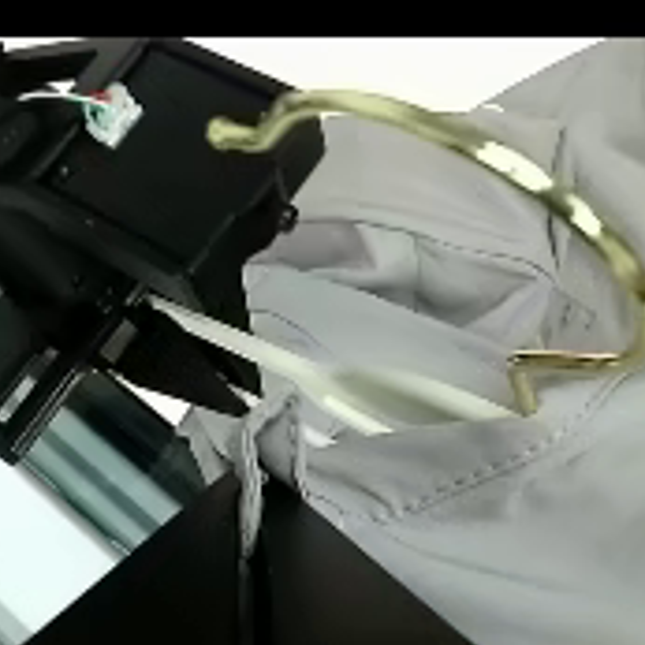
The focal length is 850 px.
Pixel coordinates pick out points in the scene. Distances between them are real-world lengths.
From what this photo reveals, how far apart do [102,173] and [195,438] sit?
0.838 ft

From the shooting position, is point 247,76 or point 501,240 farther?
point 501,240

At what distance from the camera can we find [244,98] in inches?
8.24

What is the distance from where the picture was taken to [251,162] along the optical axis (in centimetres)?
20.5

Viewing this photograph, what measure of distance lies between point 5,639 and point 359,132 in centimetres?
33.8

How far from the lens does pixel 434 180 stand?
401mm

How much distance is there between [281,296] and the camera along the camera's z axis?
39.7 cm

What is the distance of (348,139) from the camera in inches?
16.02

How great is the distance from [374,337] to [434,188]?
0.240ft

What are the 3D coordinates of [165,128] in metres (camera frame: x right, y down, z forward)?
(-0.038, -0.047, 0.210)

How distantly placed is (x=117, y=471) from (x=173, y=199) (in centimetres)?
29.8

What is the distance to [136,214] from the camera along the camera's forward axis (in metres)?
0.204

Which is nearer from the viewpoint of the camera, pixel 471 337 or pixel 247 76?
pixel 247 76

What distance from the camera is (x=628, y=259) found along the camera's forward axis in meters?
0.405

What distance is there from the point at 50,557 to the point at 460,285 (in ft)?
0.899

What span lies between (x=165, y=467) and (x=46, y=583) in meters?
0.099

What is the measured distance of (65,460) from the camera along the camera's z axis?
1.565 feet

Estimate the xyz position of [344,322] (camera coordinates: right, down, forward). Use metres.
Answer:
(0.010, 0.000, 0.391)

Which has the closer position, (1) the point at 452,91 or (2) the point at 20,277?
(2) the point at 20,277

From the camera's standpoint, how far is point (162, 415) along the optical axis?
47.0cm

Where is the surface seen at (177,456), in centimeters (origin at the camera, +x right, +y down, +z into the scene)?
(-8.0, 7.4, 46.4)
